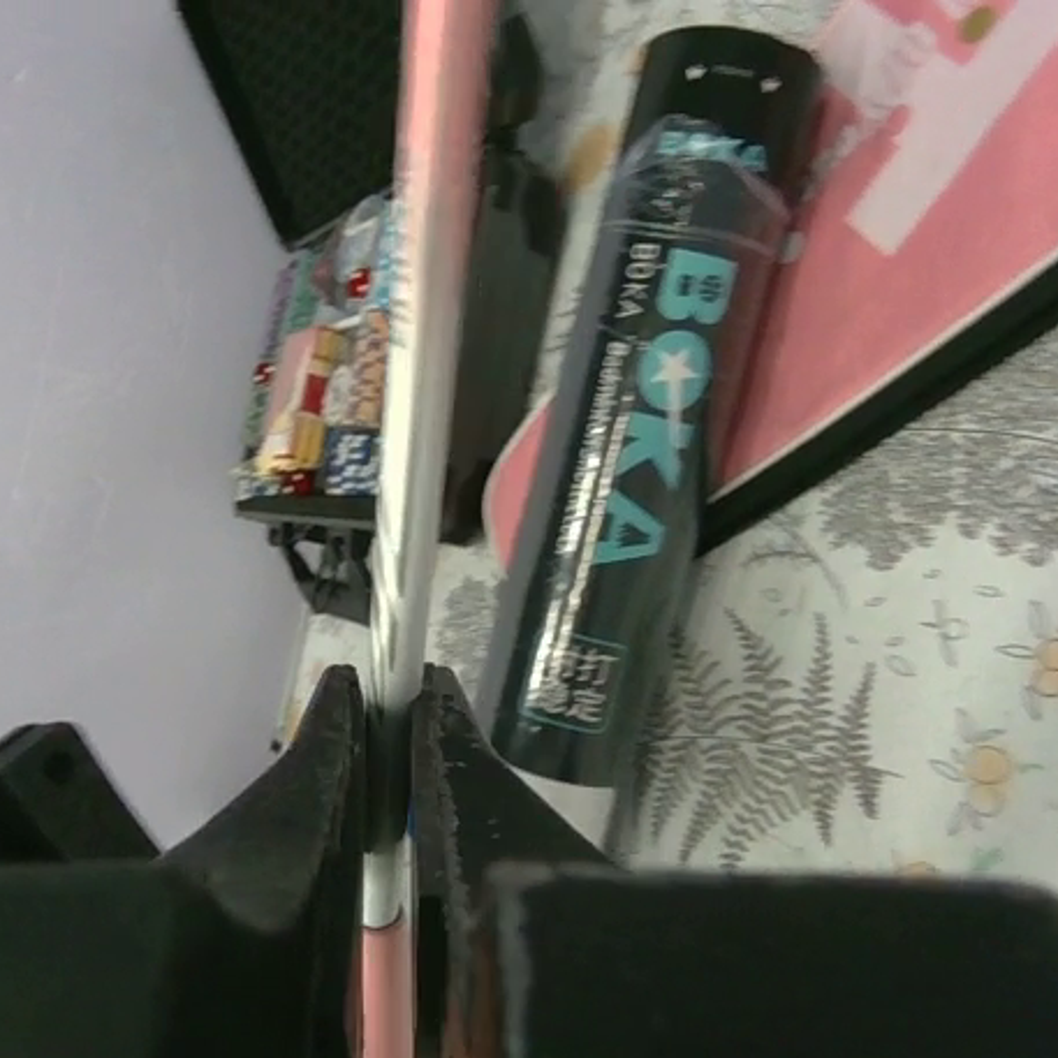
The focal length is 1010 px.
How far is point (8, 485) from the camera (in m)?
0.742
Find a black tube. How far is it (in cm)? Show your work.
Position in the image: (725, 98)
Edge pixels: (559, 380), (724, 425)
Span in pixels = √((724 - 559)² + (425 - 380)²) = 171 px
Real span ≈ 6.2 cm
Distance from the camera = focal length · real span / span in pixels = 1010 · 6.2 / 171 = 36.6 cm
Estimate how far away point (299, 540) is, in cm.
66.0
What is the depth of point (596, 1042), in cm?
3.1
